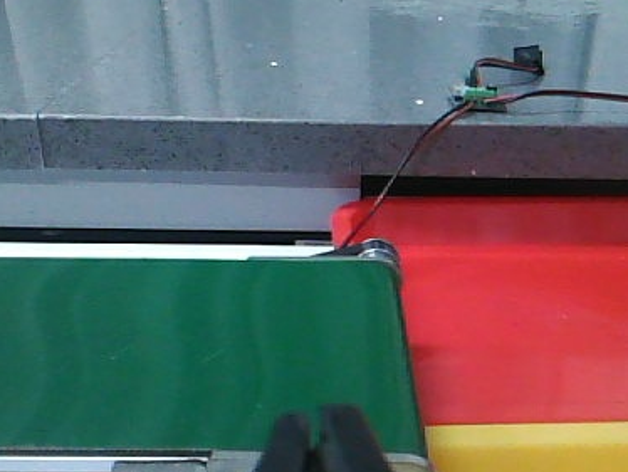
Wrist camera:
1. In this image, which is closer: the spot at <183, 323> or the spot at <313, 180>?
The spot at <183, 323>
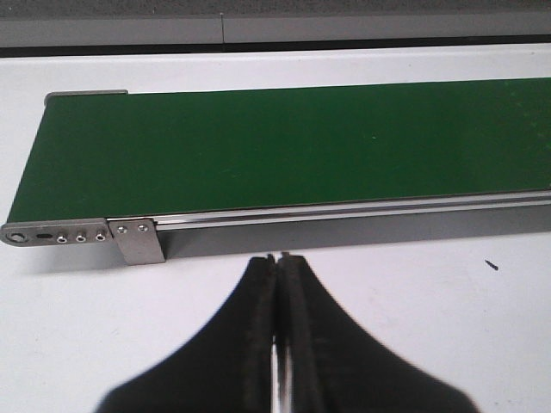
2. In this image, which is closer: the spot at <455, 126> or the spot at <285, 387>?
The spot at <285, 387>
